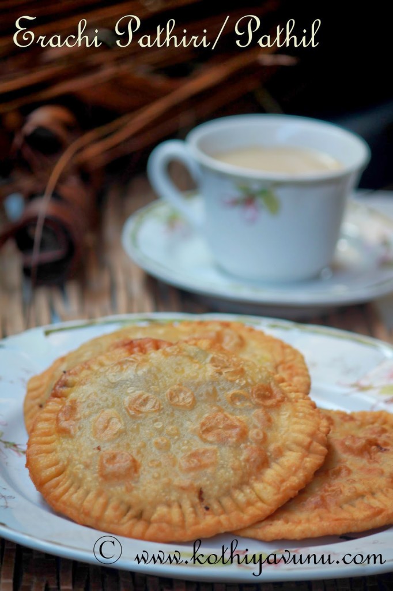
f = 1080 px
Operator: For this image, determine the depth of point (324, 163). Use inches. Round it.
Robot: 21 inches.
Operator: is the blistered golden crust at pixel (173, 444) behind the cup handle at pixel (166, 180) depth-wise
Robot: No.
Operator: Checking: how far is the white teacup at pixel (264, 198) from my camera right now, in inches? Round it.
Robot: 19 inches.
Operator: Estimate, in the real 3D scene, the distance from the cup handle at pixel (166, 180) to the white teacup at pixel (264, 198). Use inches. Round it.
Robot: 3 inches.
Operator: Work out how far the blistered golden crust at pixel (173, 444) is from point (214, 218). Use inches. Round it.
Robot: 7 inches.
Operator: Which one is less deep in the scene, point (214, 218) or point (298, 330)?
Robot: Point (298, 330).
